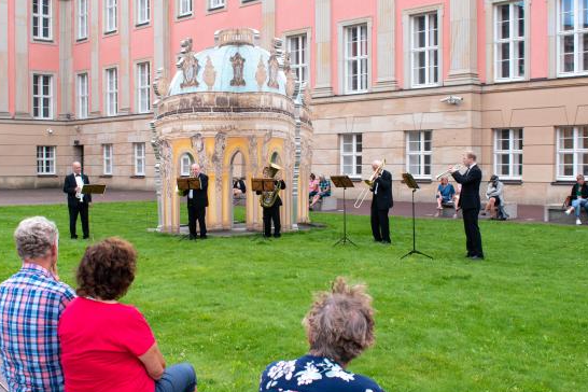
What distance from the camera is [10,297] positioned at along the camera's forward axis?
528cm

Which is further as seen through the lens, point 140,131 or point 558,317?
point 140,131

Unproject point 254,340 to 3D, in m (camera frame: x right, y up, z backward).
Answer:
(-0.44, -1.62, -9.33)

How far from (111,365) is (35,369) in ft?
2.47

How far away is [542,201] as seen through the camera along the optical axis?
99.8 ft

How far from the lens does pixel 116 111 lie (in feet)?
163

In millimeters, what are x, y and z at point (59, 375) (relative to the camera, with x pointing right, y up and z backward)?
(-1494, -1145, -5261)

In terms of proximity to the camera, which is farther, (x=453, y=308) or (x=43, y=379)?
(x=453, y=308)

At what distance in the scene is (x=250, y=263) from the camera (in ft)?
51.1

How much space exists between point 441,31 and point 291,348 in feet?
85.1

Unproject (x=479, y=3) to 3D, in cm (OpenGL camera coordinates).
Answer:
(706, 732, -3211)

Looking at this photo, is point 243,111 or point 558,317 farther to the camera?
point 243,111

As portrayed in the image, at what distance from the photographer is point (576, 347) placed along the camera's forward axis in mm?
9020

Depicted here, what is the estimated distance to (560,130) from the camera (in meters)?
30.2

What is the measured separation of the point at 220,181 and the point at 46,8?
1407 inches

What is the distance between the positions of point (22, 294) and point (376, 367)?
13.1 ft

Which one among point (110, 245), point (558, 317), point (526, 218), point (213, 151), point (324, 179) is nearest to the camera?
point (110, 245)

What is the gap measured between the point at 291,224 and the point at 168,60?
87.3 feet

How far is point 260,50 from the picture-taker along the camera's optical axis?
22.4 m

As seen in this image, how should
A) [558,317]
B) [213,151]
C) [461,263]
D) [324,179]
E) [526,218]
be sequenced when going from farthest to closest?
1. [324,179]
2. [526,218]
3. [213,151]
4. [461,263]
5. [558,317]

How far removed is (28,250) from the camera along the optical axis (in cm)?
537

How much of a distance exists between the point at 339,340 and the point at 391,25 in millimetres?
31870

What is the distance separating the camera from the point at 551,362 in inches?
331
